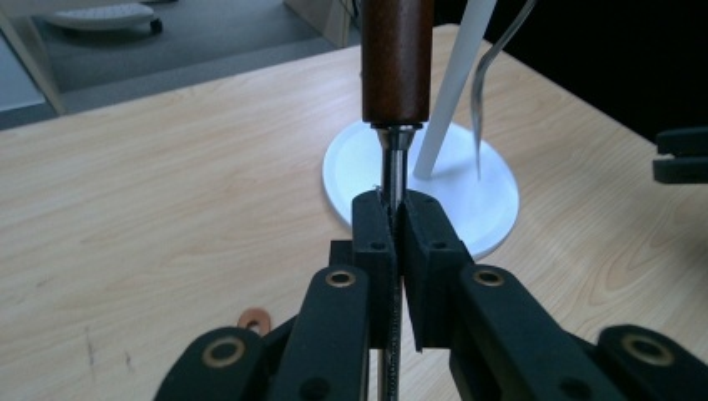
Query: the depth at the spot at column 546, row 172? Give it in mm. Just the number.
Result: 425
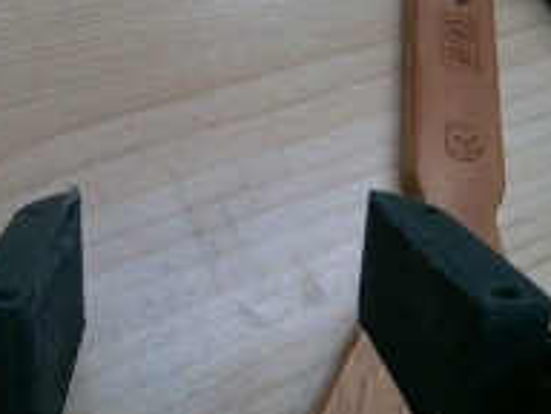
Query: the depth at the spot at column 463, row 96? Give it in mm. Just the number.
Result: 177
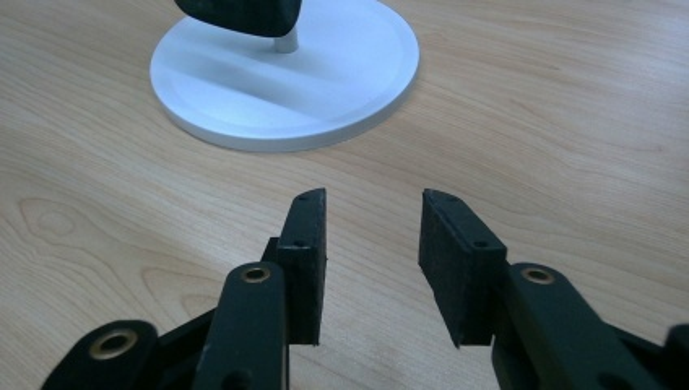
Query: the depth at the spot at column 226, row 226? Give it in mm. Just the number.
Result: 195
